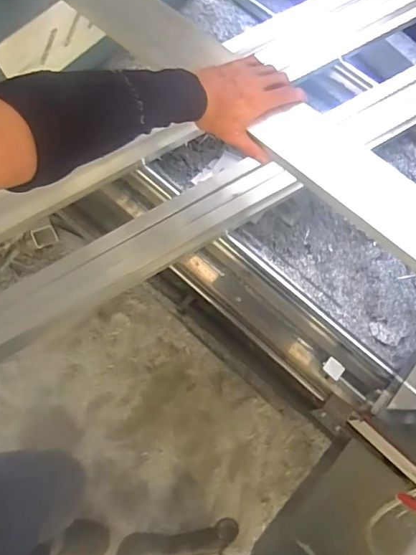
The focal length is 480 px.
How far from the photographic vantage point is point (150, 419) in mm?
1332

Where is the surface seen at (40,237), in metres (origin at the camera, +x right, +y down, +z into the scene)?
(-0.480, -0.119, 1.410)

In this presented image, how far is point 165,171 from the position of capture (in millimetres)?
920

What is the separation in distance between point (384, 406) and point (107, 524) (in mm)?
847

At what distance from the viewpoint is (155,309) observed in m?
1.39

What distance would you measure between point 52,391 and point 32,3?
3.209 feet

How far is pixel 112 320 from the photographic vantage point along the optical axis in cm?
139.0

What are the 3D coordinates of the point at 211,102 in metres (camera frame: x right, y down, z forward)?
(0.004, -0.197, 0.517)

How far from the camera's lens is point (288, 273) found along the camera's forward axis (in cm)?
86.9

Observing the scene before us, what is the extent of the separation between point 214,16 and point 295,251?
553 millimetres

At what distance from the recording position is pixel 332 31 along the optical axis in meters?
0.91

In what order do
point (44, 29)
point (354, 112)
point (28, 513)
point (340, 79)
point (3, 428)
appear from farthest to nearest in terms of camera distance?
point (3, 428) > point (340, 79) > point (354, 112) > point (44, 29) > point (28, 513)

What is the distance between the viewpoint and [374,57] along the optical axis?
1.44 meters

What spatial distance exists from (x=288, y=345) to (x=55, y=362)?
2.381 ft

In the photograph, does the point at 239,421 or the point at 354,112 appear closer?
the point at 354,112

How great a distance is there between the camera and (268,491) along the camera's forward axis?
128.5 cm

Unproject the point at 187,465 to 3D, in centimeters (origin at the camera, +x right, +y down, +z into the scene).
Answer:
(-4.9, 48.1, 130.7)

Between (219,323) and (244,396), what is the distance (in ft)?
1.03

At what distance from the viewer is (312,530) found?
2.855 feet

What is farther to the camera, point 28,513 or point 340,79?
point 340,79

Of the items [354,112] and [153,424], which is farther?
[153,424]

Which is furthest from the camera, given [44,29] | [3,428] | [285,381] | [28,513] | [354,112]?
[3,428]

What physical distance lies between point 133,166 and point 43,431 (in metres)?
0.81
